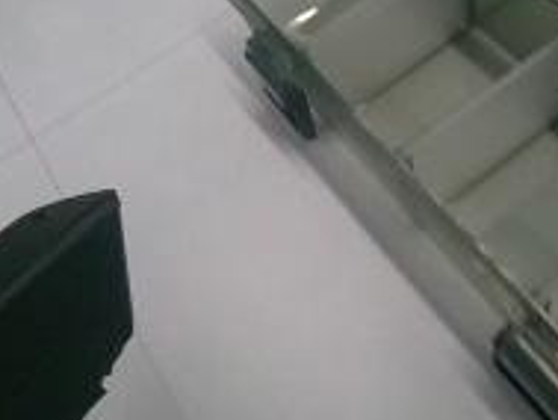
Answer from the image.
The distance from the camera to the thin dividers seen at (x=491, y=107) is 161 mm.
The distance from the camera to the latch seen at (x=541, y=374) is 137 mm.
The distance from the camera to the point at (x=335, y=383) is 180 mm.
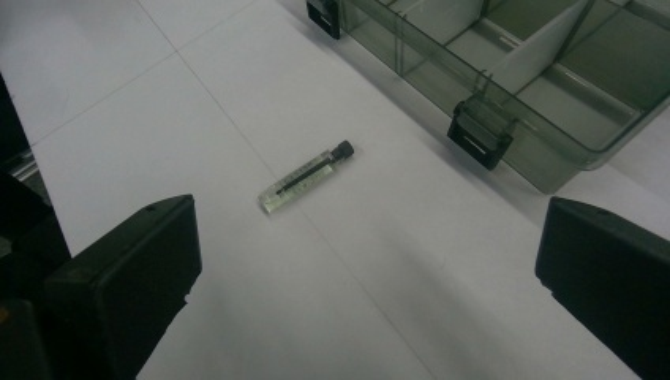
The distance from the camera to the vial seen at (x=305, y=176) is 169 mm.
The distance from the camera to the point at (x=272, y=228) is 167 mm.
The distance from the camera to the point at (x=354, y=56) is 202 mm.
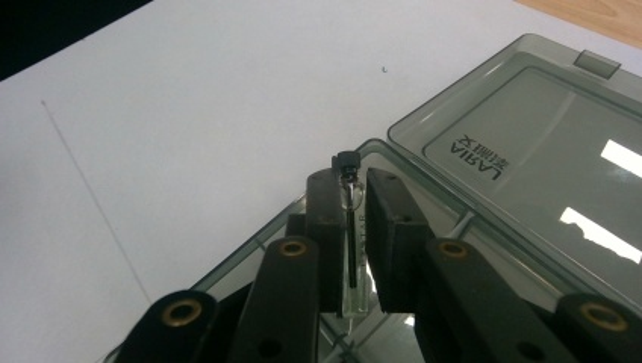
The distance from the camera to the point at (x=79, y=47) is 268 mm.
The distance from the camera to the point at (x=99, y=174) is 199 mm.
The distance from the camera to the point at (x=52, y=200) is 194 mm.
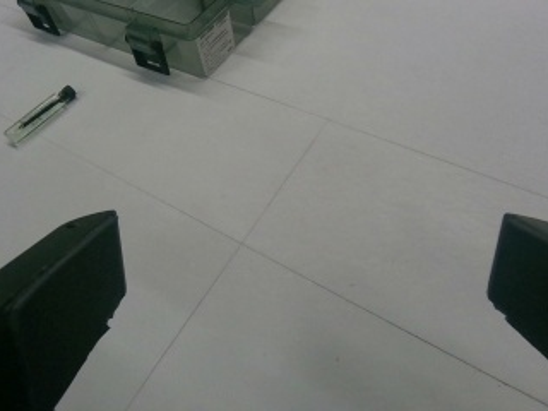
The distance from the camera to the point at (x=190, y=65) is 243 mm.
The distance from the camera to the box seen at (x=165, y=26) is 220 mm.
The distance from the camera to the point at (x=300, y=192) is 198 mm.
